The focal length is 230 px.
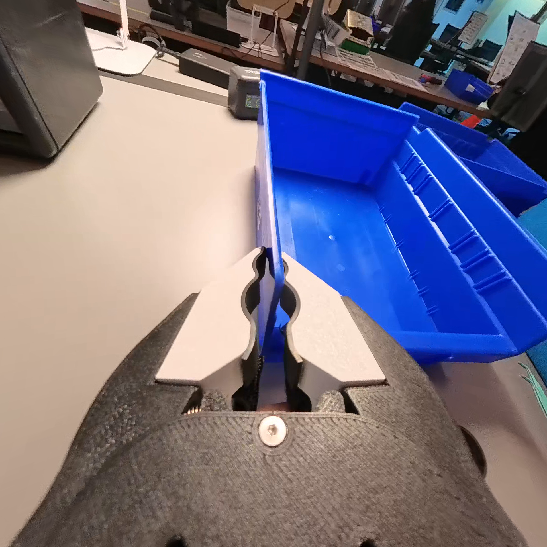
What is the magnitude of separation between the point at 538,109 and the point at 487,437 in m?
1.726

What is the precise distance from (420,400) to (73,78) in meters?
0.409

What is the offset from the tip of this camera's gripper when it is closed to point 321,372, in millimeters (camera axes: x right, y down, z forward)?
(15, 44, -86)

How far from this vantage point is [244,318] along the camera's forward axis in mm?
84

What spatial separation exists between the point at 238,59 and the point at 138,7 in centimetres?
59.5

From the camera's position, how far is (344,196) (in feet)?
1.093

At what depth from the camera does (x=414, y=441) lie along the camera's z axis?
0.053m

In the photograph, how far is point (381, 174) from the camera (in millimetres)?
342

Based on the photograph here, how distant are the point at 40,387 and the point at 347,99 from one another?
0.388 metres

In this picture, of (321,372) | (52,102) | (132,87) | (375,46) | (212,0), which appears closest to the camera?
(321,372)

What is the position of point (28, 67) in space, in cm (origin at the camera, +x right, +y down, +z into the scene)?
(-20.9, -17.6, 19.6)

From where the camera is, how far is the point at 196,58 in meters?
0.438

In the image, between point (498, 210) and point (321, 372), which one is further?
point (498, 210)

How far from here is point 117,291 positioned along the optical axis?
0.183 meters

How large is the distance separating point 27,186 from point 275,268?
267 mm

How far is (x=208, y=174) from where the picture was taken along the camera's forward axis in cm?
29.3

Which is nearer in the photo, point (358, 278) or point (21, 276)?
point (21, 276)

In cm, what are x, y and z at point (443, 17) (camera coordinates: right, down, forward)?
(344.8, -520.2, 466.3)

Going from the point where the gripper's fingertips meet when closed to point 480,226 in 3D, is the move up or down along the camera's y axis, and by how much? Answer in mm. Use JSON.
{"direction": "up", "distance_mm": 28}

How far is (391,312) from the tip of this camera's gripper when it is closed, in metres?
0.157

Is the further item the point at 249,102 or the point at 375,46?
the point at 375,46

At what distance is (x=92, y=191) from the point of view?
0.233m

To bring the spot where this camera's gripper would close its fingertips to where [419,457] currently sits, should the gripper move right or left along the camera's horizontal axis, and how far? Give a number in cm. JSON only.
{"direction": "right", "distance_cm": 3.2}

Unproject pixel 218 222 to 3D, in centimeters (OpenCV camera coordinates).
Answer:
(-6.0, -5.6, 25.1)

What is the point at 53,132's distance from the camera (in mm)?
230

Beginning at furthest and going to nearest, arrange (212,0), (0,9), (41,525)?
(212,0)
(0,9)
(41,525)

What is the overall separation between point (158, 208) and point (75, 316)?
12.7 centimetres
